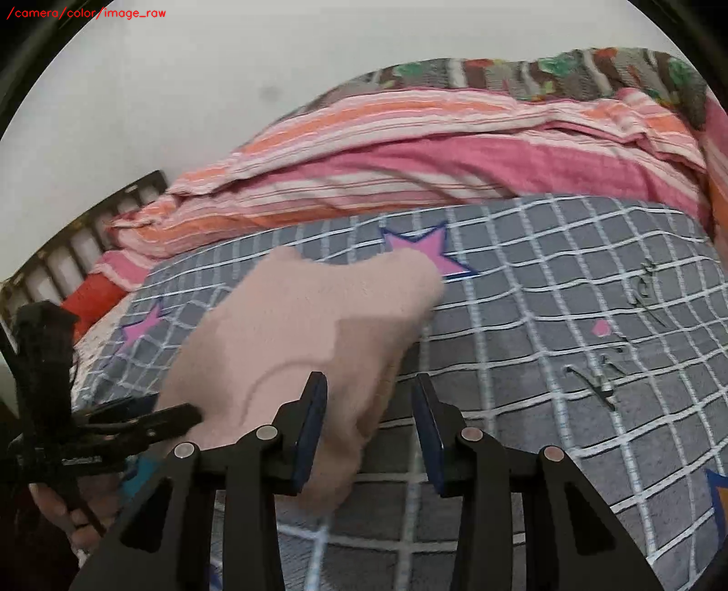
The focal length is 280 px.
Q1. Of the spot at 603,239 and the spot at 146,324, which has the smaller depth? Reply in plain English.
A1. Of the two, the spot at 603,239 and the spot at 146,324, the one nearest the camera is the spot at 603,239.

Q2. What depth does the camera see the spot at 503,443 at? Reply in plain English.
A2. The spot at 503,443 is at a depth of 0.126 meters.

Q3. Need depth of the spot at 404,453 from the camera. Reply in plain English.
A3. The camera sees the spot at 404,453 at a depth of 0.139 meters.

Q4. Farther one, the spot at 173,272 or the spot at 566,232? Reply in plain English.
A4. Given the spot at 173,272 and the spot at 566,232, the farther one from the lens is the spot at 173,272.

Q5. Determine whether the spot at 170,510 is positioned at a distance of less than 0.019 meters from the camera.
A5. No

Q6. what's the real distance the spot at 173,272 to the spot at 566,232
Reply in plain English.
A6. The vector from the spot at 173,272 to the spot at 566,232 has a length of 0.657 meters.

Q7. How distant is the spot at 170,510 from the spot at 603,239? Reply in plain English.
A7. The distance separating the spot at 603,239 and the spot at 170,510 is roughly 0.361 meters.

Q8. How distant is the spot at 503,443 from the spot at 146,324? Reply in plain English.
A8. In the real scene, the spot at 146,324 and the spot at 503,443 are separated by 0.536 meters, point to point.

